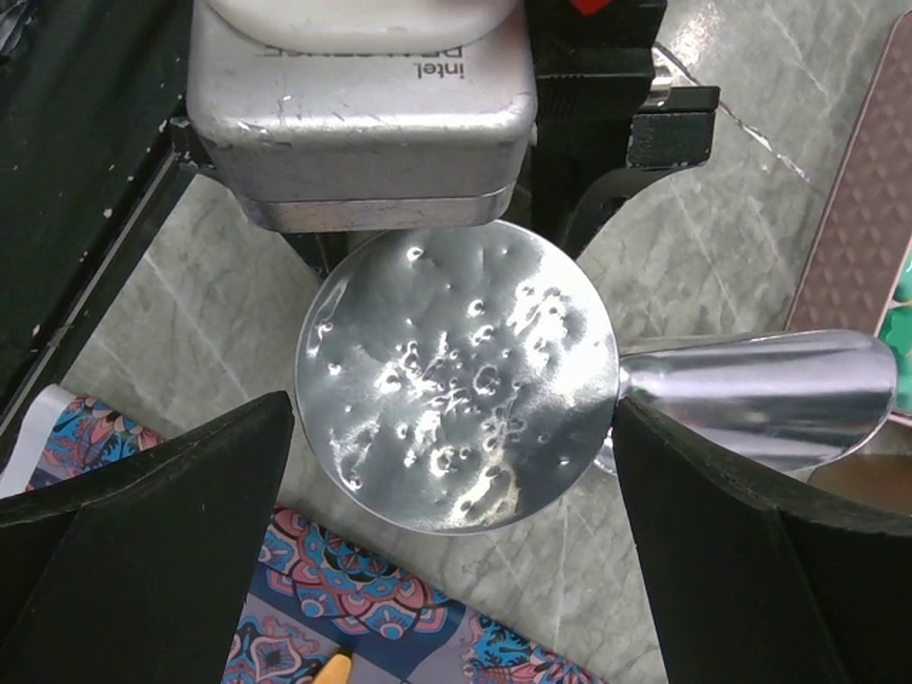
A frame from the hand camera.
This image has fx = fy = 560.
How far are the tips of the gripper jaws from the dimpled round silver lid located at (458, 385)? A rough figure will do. 9 millimetres.
